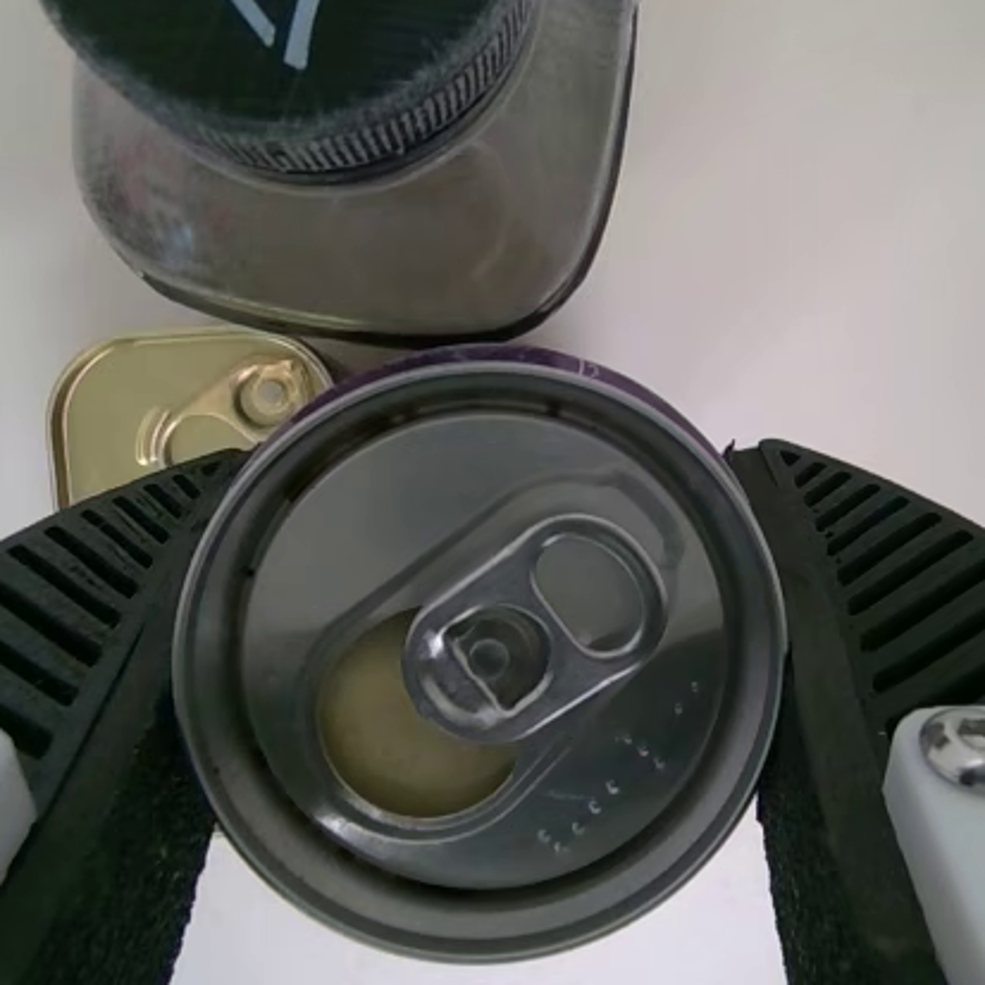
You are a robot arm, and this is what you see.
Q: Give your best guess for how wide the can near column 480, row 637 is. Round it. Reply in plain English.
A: About 5 centimeters, judging by the image.
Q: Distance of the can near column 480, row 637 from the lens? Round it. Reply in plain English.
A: 8 centimeters from the camera.
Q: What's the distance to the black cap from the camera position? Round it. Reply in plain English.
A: It's about 7 centimeters away.
